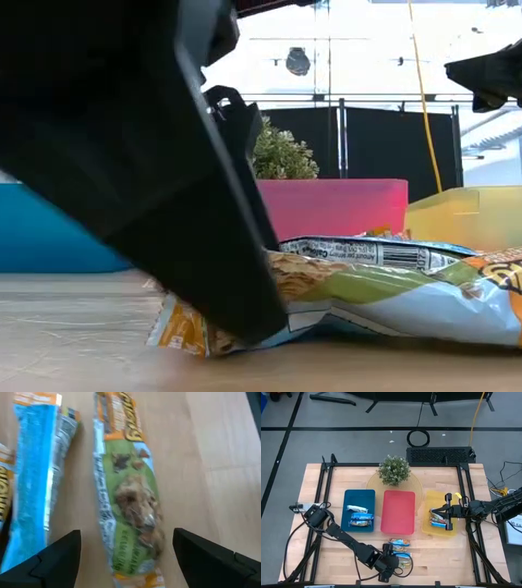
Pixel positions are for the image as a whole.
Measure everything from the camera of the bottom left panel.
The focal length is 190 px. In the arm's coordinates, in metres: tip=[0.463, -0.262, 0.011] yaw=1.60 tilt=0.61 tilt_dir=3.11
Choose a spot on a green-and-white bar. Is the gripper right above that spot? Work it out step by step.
Green-and-white bar: pixel (131, 499)
Spot straight below the gripper: (125, 534)
Error right in the image ≈ 0.000 m
Error up in the image ≈ 0.015 m
Image right, in the arm's axes = (cos(yaw), sin(yaw)) = (cos(1.60), sin(1.60)) = (-0.029, 1.000)
Image up, in the arm's axes = (-sin(yaw), cos(yaw)) = (-1.000, -0.029)
Move = error right × image right + error up × image up = 0.000 × (-0.029, 1.000) + 0.015 × (-1.000, -0.029) = (-0.015, 0.000) m
Target = tip + move = (0.463, -0.262) + (-0.015, 0.000) = (0.448, -0.262) m
Length of the move = √((-0.015)² + 0.000²) = 0.015 m
Lined up (within 0.02 m)? 0.015 < 0.02, so yes
